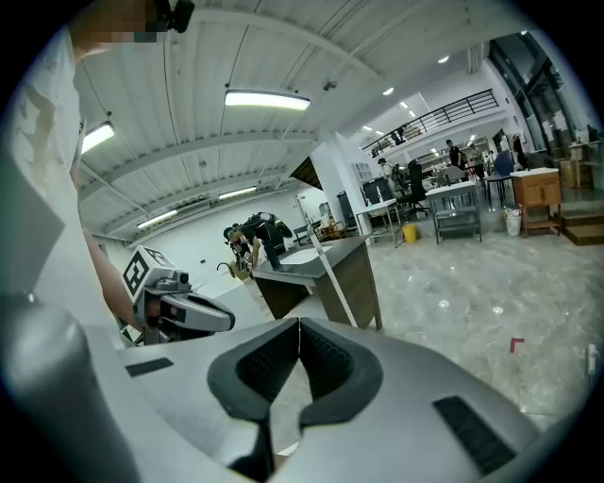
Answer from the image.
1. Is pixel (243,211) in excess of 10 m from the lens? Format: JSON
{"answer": false}
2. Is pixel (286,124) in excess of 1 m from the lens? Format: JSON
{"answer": true}
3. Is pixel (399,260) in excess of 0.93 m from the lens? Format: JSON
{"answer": true}
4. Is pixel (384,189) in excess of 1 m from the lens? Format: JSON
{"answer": true}
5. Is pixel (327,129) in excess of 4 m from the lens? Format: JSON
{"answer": false}
